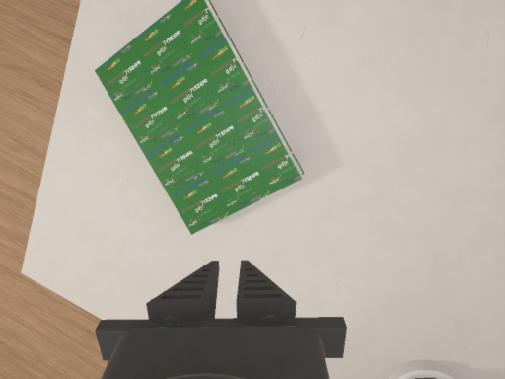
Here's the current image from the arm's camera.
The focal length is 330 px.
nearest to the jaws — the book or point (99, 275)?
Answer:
book
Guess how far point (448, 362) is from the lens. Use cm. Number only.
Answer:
40.0
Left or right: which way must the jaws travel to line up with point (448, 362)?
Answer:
right
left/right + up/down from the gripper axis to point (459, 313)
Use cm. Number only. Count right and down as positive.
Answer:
+24.7, +18.3
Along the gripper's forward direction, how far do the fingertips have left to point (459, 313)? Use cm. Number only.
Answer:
16.2
